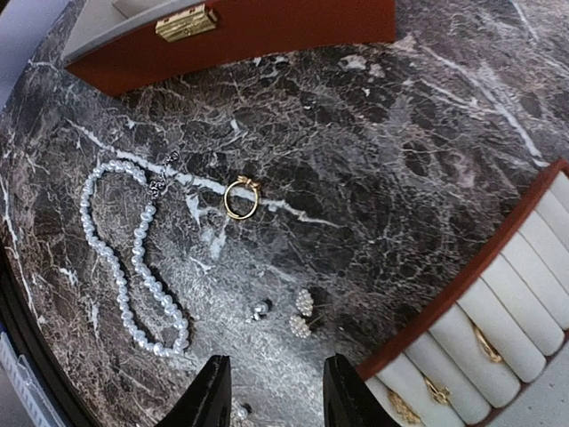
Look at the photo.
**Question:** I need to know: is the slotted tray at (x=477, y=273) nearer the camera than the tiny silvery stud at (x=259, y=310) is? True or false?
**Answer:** True

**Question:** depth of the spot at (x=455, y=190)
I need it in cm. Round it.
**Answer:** ~14 centimeters

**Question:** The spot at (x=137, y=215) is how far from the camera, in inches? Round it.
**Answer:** ~8 inches

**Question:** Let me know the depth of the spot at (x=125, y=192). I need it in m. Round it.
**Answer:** ~0.20 meters

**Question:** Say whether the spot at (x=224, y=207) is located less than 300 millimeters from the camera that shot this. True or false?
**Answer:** True

